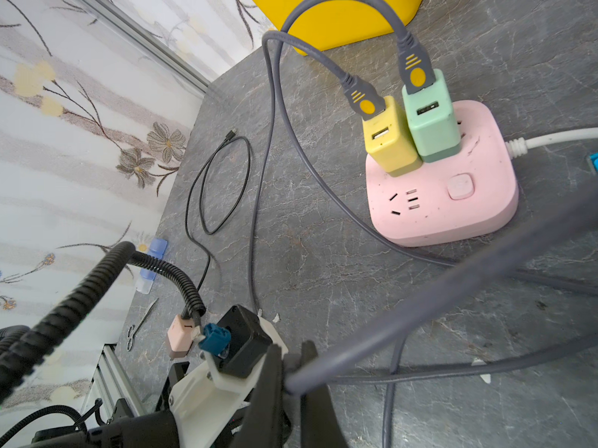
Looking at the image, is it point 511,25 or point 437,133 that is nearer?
point 437,133

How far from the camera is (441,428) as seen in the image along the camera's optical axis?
0.568ft

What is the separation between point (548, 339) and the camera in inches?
6.05

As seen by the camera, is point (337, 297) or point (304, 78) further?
point (304, 78)

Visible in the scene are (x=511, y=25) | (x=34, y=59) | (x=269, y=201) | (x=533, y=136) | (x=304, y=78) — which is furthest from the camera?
(x=34, y=59)

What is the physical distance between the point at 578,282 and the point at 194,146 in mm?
705

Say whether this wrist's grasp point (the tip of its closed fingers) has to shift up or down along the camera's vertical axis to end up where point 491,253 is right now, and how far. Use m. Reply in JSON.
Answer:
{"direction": "up", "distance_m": 0.042}

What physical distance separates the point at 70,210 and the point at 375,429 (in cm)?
72.6

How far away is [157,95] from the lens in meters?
0.696

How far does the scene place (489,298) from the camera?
0.176m

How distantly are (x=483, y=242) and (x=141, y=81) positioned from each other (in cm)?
83.2

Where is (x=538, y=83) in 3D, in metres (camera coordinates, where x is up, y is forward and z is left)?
(0.098, 0.194, -0.178)

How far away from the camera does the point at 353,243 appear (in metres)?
0.255

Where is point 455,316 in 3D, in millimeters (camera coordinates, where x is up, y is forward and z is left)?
(-60, 185, -110)

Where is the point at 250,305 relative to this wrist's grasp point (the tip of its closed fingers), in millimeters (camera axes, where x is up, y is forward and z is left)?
(-50, 231, 59)

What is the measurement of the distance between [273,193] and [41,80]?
2.013 ft

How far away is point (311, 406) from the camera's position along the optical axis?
6.8 centimetres

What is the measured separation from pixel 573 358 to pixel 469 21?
26.9cm

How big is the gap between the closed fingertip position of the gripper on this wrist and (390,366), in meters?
0.141

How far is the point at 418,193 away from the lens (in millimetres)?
196

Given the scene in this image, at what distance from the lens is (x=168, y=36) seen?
639 millimetres

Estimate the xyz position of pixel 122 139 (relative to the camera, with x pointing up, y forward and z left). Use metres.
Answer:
(0.210, 0.640, 0.467)

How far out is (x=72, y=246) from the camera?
57.3 cm

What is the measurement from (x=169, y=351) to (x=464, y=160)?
424 millimetres

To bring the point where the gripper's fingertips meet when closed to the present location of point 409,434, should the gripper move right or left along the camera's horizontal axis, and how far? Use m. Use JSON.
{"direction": "right", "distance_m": 0.080}

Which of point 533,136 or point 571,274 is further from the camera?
point 533,136

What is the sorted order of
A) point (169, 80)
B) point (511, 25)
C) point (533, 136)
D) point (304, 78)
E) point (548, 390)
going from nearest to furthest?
point (548, 390) → point (533, 136) → point (511, 25) → point (304, 78) → point (169, 80)
